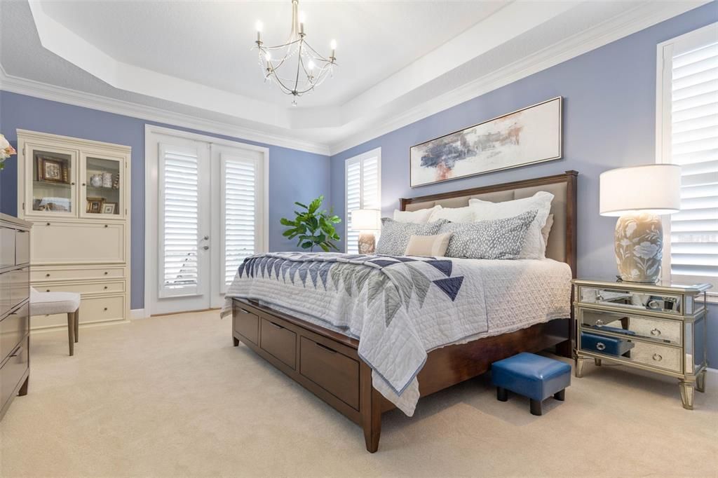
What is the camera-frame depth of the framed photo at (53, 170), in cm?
350.8
